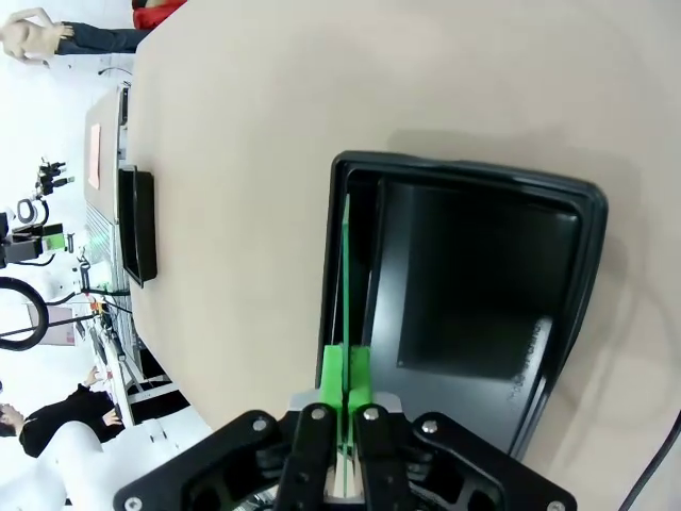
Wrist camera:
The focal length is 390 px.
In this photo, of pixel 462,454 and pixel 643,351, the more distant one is pixel 643,351.
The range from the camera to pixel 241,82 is 31.8 centimetres.
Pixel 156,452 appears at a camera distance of 64.8 centimetres.
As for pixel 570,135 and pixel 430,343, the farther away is pixel 430,343.
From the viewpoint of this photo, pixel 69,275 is 141.9 centimetres away.
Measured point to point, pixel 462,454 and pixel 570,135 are 13.8 centimetres apart.
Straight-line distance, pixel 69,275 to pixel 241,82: 159.1 centimetres.
